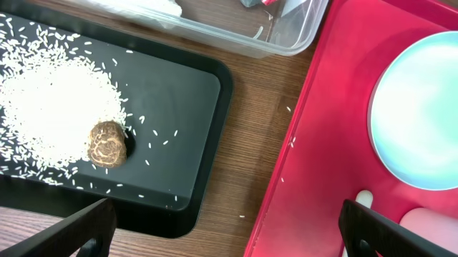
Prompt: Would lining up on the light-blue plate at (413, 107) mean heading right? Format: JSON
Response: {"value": true}

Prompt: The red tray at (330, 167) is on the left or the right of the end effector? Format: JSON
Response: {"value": "right"}

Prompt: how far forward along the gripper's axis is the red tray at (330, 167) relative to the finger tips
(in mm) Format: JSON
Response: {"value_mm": 167}

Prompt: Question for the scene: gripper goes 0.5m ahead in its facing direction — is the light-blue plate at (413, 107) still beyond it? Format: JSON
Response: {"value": false}

